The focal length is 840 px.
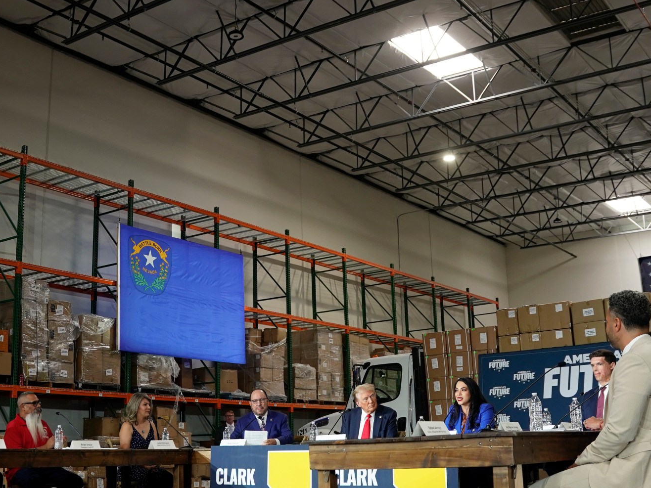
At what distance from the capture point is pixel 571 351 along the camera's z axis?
38.6ft

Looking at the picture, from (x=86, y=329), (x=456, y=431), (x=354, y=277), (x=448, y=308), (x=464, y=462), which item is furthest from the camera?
(x=448, y=308)

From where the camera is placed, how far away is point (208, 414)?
45.3 ft

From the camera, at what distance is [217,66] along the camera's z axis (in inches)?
521

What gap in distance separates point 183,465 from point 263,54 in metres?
8.38

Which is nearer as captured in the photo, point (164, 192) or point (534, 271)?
point (164, 192)

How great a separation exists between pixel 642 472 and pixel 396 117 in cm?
1357

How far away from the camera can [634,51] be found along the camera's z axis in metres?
14.6

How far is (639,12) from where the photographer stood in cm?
1321

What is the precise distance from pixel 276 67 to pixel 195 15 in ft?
6.95

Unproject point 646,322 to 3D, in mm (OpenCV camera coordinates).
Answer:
(1468, 361, 3905)

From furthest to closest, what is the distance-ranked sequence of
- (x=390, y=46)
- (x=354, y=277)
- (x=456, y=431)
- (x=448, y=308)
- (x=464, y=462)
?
(x=448, y=308) > (x=354, y=277) > (x=390, y=46) > (x=456, y=431) > (x=464, y=462)

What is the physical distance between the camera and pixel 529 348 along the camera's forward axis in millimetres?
14449

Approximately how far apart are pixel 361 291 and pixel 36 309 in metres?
9.47

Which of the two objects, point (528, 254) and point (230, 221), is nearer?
point (230, 221)

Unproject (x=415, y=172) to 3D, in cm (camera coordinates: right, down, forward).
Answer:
(209, -167, 1961)

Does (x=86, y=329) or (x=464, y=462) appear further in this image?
(x=86, y=329)

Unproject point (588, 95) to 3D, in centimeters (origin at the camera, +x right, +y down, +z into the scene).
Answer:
(501, -283, 1624)

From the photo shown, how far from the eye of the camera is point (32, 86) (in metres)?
12.5

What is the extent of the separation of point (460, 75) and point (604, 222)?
10.4 meters

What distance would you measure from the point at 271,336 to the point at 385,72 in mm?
4907

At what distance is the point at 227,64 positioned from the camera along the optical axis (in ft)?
46.1

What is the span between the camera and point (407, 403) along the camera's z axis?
11372 mm
